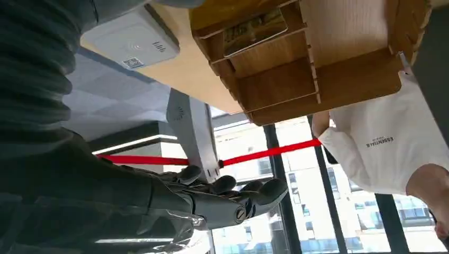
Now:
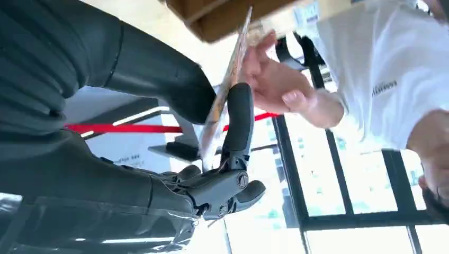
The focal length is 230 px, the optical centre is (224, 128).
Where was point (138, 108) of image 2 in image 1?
[137, 134]
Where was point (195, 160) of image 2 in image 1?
hidden
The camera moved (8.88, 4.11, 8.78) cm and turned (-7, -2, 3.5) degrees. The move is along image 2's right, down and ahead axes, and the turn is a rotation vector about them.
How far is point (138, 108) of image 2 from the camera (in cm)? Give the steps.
In image 1: (137, 134)
Lens distortion: small
Corrected for the turn = (137, 134) rotated by (7, 2, -3.5) degrees = (145, 111)
Disparity in x = 145 − 138 = 7 px, too small to triangulate
Estimated depth ≈ 332.7 cm
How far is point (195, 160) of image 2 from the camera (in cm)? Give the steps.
In image 1: hidden, so can't triangulate
Estimated depth ≈ 122.2 cm
